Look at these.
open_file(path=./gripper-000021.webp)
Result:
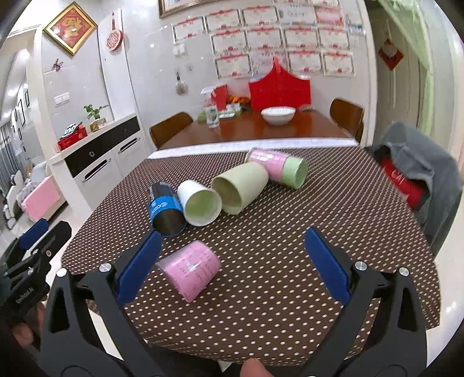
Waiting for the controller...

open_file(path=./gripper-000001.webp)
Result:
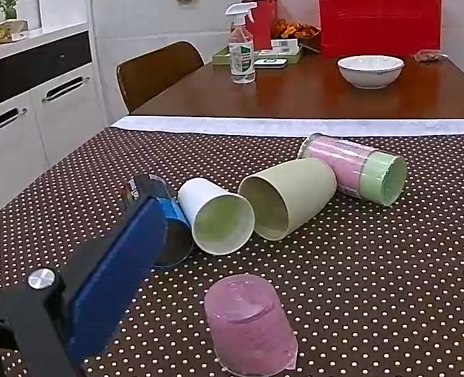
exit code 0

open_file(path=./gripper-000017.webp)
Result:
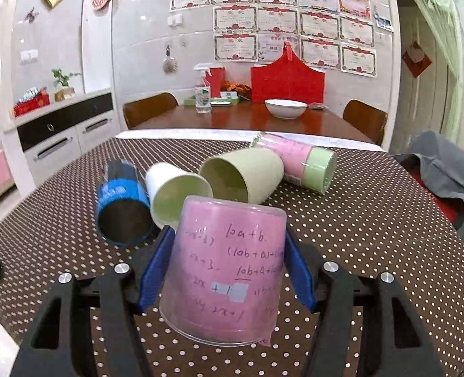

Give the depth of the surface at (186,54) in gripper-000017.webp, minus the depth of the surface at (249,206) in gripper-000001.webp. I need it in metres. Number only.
0.694
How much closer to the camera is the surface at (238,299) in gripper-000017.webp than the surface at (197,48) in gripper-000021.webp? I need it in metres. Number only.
1.035
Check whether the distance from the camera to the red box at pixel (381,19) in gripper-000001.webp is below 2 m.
Yes.
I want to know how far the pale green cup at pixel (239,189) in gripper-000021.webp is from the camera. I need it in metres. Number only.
0.302
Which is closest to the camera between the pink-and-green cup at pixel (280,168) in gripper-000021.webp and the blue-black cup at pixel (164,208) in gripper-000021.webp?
blue-black cup
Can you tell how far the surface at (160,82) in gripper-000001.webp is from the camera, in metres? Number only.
1.173
